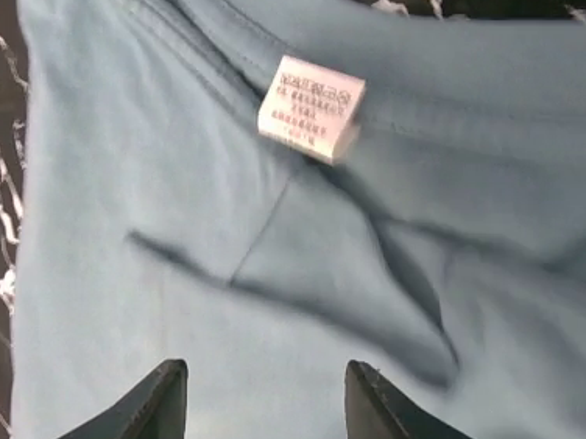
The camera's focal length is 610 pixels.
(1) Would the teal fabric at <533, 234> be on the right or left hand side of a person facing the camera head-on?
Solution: Left.
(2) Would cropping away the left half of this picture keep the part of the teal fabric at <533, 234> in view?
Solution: Yes.
